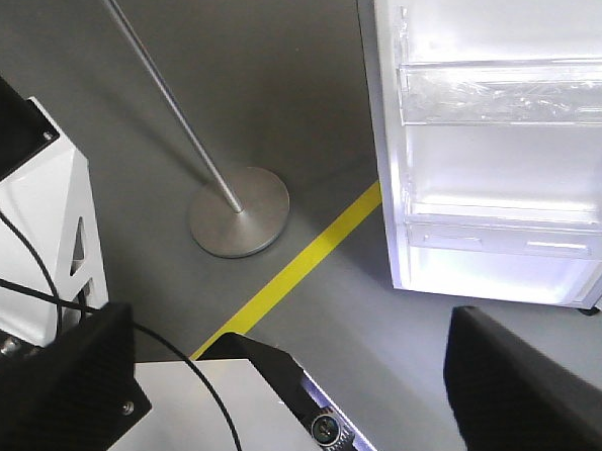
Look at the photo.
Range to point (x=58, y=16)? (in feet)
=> 7.2 feet
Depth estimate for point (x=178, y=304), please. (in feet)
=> 4.1 feet
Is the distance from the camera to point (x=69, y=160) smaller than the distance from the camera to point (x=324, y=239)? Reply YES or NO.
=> YES
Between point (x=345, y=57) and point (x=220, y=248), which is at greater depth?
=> Point (x=345, y=57)
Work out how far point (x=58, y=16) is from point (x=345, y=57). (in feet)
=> 4.6 feet
